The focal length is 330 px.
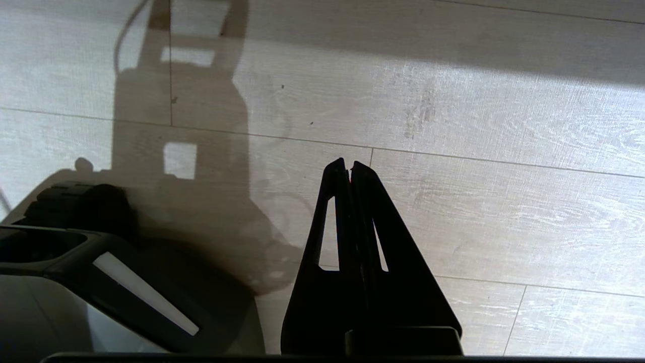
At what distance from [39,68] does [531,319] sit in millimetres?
845

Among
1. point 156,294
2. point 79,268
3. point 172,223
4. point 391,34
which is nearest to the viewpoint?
point 79,268

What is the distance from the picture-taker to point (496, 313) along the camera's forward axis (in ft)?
1.794

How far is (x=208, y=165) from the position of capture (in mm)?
477

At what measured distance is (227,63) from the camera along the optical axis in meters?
0.436

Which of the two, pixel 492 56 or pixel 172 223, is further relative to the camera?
pixel 172 223

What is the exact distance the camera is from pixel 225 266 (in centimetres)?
52.5

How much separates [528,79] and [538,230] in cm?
23.1

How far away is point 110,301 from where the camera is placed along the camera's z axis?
264 mm

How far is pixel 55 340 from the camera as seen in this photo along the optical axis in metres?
0.269

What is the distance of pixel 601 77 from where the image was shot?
1.425 feet

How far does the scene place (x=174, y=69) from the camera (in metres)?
0.439

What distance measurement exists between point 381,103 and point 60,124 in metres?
0.456

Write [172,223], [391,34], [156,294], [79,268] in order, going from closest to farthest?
[79,268], [156,294], [391,34], [172,223]

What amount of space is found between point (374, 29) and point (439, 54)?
0.093 metres

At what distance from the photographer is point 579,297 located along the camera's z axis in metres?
0.536

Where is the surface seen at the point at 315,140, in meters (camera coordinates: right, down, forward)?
(-0.011, -0.057, 0.465)

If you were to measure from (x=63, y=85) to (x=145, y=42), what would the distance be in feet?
0.440

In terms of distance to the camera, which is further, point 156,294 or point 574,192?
point 574,192

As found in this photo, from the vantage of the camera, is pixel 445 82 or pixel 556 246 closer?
pixel 445 82

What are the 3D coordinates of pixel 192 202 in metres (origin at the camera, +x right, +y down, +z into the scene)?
(-0.197, 0.033, 0.494)

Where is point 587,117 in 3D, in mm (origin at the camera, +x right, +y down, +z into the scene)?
(371, -88, 450)

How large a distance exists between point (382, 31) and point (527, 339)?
56.6 centimetres
